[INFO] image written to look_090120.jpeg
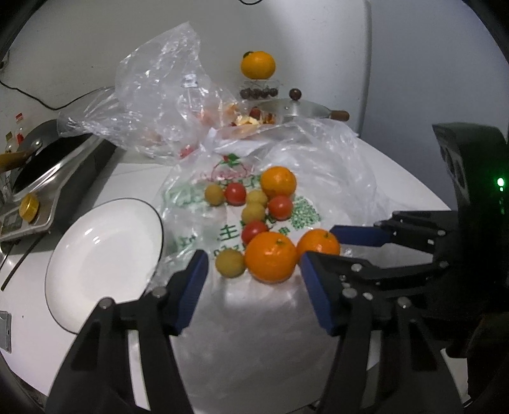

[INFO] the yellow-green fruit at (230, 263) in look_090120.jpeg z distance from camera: 6 in
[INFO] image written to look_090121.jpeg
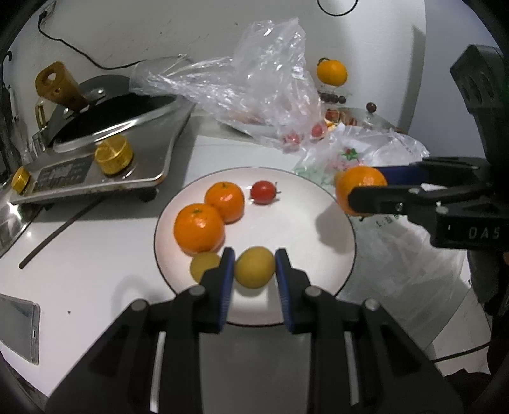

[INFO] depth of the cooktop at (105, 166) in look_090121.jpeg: 6 in
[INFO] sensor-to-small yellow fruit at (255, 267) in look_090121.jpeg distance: 4 in
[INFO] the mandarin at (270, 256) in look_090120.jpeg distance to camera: 6 in
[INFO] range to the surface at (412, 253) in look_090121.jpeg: 7 in
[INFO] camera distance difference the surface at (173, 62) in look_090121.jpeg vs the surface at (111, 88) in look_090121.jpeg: 3 in
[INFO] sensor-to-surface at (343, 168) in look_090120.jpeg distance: 10 in
